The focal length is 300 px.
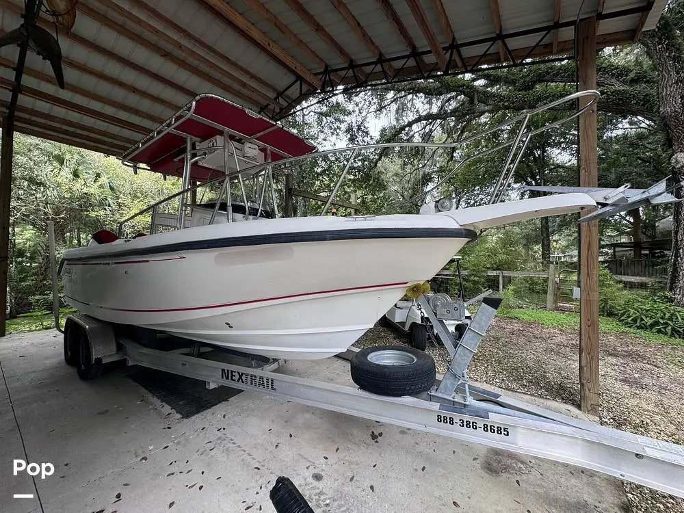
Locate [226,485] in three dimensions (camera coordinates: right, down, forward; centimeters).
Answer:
(-73, 145, 192)

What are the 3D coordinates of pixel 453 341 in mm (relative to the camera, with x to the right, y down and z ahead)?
(870, 663, 2357)

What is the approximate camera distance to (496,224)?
2033 mm

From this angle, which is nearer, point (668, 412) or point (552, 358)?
point (668, 412)

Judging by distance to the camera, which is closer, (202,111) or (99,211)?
(202,111)

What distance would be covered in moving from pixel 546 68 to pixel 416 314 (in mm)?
6557

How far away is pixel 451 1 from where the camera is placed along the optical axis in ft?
10.3

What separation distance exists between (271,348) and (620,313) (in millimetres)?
7140

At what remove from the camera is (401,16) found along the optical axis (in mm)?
3498

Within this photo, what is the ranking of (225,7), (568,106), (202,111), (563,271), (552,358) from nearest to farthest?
(202,111)
(225,7)
(552,358)
(568,106)
(563,271)

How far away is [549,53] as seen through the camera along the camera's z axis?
12.1ft

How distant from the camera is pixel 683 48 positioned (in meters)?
5.57

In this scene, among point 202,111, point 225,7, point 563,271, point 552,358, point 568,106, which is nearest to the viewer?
point 202,111

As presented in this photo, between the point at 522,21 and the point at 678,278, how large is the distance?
586 centimetres

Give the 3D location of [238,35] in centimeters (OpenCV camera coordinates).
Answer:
(-131, -279, 383)

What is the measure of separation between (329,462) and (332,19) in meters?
4.45

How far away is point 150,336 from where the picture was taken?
3.32 metres

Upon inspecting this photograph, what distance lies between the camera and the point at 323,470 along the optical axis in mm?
2049

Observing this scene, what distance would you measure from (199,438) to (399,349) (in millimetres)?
1732

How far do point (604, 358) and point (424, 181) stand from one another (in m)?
6.47

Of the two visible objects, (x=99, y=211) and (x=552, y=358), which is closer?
(x=552, y=358)

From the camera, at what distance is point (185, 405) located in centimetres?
292

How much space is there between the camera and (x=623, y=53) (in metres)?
9.18
